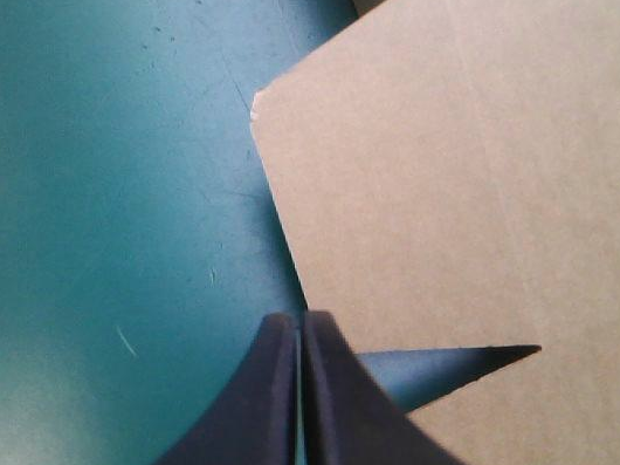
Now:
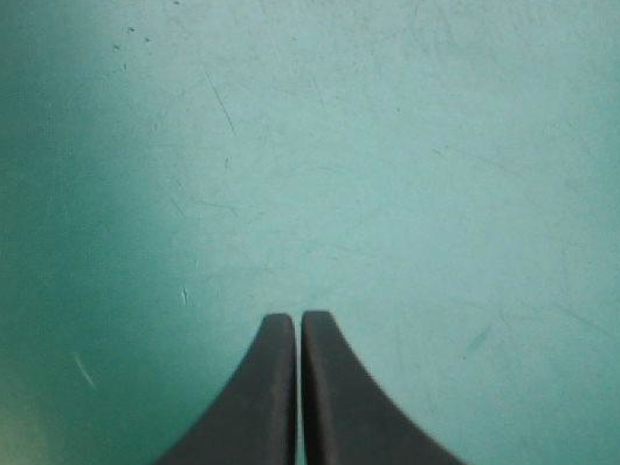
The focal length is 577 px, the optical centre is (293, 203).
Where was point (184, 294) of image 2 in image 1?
[211, 275]
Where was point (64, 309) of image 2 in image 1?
[107, 288]
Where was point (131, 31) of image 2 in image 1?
[157, 30]
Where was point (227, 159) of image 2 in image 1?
[248, 152]
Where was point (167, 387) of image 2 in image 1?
[199, 356]
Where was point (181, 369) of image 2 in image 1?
[210, 341]
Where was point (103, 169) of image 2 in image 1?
[136, 161]
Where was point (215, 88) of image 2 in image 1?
[236, 84]
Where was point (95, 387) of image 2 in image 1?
[136, 356]
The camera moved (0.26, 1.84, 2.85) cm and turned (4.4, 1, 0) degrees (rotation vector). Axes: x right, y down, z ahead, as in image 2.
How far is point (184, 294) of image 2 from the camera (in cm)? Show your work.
In image 1: (211, 275)
Lens distortion: small
Corrected for the turn = (211, 275) rotated by (-4.4, -1, 0) degrees = (200, 321)
Shift in y = 321 - 294 = 27 px
Pixels from centre = 321 - 203 = 118 px
Depth = (focal length * move down - pixels from centre * move ahead) / shift = (577 * 1.84 - 118 * 2.85) / 27 = (1061.68 - 336.3) / 27 = 725.38 / 27 = 26.9 cm
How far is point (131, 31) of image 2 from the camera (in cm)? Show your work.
In image 1: (157, 30)
Lens distortion: small
Corrected for the turn = (157, 30) rotated by (-4.4, -1, 0) degrees = (149, 77)
Shift in y = 77 - 31 = 46 px
Pixels from centre = 77 - 203 = -126 px
Depth = (focal length * move down - pixels from centre * move ahead) / shift = (577 * 1.84 - (-126) * 2.85) / 46 = (1061.68 - (-359.1)) / 46 = 1420.78 / 46 = 30.9 cm
